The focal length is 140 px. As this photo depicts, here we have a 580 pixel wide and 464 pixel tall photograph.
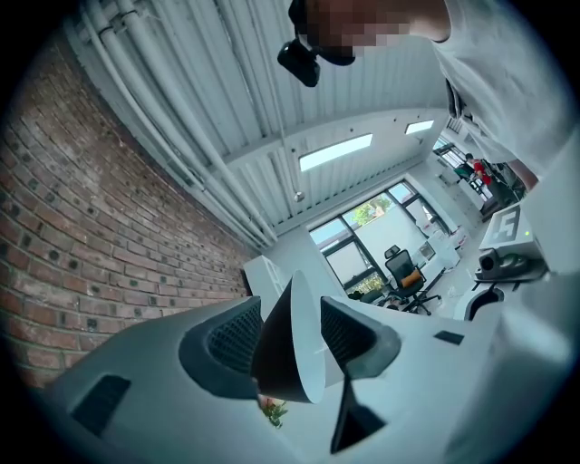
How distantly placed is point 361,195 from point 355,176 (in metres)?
0.547

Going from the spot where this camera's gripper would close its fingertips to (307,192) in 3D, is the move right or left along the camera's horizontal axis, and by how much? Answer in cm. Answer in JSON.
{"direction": "right", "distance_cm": 33.1}

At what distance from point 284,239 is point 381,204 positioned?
2798 mm

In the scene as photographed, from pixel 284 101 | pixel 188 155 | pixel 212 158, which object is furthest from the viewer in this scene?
pixel 284 101

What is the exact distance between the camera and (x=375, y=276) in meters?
2.668

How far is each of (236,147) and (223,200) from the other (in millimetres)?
654

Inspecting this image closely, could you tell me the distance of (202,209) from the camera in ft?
4.344

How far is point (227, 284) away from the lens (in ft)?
3.713

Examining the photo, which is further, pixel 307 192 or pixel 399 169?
pixel 399 169

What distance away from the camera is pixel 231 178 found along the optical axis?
4.192 feet

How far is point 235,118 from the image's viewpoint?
1.120 metres

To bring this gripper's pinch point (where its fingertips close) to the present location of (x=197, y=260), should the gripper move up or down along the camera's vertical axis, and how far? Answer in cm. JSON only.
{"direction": "down", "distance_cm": 18.2}

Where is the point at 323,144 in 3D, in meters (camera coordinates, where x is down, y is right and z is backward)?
(-1.281, 0.503, -1.865)

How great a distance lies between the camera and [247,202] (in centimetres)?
165.3

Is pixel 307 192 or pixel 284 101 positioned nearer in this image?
pixel 284 101

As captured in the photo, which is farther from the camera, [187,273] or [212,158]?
[212,158]

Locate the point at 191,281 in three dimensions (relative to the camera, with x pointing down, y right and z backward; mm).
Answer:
(336, -632, -735)

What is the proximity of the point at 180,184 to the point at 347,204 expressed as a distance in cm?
321.4

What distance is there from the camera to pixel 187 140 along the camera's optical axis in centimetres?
103.0

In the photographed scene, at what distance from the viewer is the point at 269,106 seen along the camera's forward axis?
1.157m

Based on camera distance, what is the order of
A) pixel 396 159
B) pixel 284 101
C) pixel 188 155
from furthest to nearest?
pixel 396 159 → pixel 284 101 → pixel 188 155

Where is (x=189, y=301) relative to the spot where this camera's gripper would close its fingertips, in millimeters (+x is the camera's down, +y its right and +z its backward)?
(368, -593, -527)

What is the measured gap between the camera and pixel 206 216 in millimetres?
1352

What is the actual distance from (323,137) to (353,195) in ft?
5.974

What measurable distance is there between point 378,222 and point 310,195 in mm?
1923

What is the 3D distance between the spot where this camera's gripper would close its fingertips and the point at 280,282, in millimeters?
1738

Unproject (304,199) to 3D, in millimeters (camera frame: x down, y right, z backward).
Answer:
(-617, 300, -2862)
